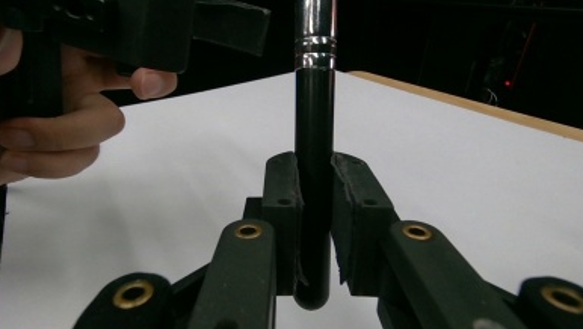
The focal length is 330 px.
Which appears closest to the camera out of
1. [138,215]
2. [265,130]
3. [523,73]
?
[138,215]

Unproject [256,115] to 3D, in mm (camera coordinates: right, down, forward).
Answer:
(-46, -63, 423)

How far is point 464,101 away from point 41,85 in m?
0.538

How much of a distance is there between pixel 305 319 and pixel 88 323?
14.1cm

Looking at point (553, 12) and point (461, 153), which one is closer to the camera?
point (461, 153)

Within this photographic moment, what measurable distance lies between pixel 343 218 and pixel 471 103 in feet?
1.712

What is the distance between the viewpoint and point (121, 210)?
25.3 cm

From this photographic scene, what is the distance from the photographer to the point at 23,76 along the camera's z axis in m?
0.147

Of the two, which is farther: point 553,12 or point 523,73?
point 523,73

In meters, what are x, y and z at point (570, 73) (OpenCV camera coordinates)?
(1.204, -0.395, 1.440)

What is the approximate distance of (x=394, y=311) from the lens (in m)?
0.067

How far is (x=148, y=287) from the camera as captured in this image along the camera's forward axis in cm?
5.6

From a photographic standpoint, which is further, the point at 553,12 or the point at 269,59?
the point at 269,59

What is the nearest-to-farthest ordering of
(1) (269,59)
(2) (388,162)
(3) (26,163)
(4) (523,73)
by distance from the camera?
(3) (26,163) < (2) (388,162) < (1) (269,59) < (4) (523,73)

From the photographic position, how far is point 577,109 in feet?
4.563

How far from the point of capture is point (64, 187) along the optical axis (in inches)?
11.02

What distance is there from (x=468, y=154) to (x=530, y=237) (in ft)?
0.398

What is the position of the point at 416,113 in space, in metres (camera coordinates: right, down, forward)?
(0.159, -0.065, 0.422)

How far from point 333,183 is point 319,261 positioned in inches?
0.92

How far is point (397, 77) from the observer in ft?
4.796

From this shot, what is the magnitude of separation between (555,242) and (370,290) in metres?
0.213

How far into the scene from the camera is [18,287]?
0.189m

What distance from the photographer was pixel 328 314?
6.84 inches
